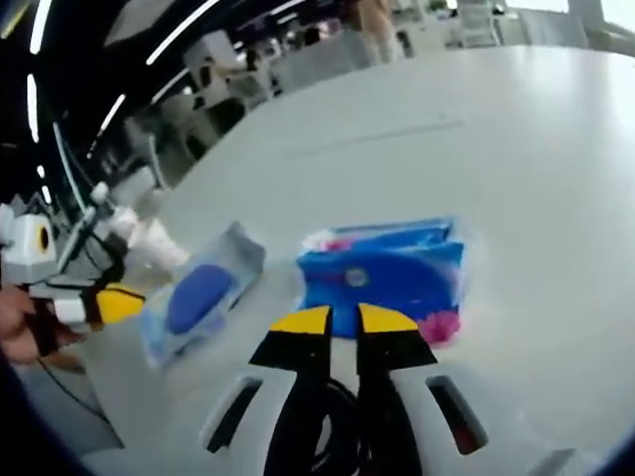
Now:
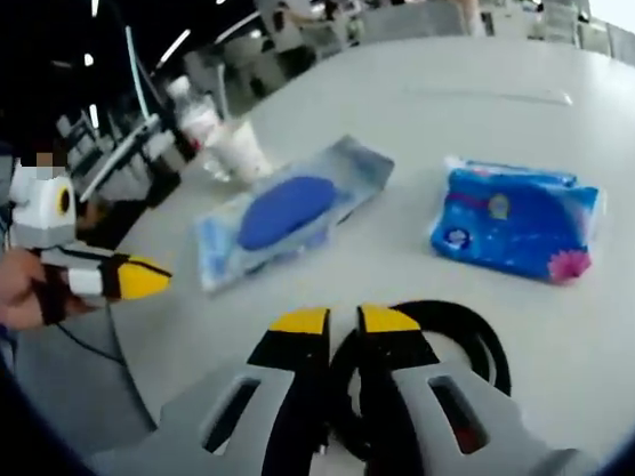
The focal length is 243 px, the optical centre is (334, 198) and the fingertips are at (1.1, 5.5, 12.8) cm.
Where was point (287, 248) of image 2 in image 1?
[199, 332]
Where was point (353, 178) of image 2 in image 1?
[239, 264]
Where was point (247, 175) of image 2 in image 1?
[166, 264]
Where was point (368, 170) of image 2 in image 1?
[248, 256]
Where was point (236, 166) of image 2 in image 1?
[156, 258]
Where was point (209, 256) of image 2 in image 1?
[149, 341]
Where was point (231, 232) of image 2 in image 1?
[161, 319]
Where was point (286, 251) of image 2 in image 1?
[199, 335]
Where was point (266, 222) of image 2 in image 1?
[184, 308]
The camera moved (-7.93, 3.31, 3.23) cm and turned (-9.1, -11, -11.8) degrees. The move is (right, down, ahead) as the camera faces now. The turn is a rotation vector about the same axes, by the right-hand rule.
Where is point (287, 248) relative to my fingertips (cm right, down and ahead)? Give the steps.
In image 1: (199, 332)
Lens distortion: too large to triangulate
Estimated depth ~ 20.4 cm
Right of the camera ~ -4.1 cm
Down from the camera ~ 4.3 cm
From the fingertips = (right, down, depth) - fingertips = (-4.1, 4.3, 20.4) - (1.1, 5.5, 12.8) = (-5.2, -1.2, 7.6) cm
Would closing now pinch that exact spot? no
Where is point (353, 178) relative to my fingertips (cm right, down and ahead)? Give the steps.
In image 1: (239, 264)
Lens distortion: too large to triangulate
Estimated depth ~ 23.3 cm
Right of the camera = (x - centre x) * depth / focal length = (353 - 334) * 23.3 / 243 = 1.8 cm
Down from the camera = (y - centre y) * depth / focal length = (178 - 198) * 23.3 / 243 = -1.9 cm
From the fingertips = (right, down, depth) - fingertips = (1.8, -1.9, 23.3) - (1.1, 5.5, 12.8) = (0.7, -7.4, 10.5) cm
Would closing now pinch that exact spot? no
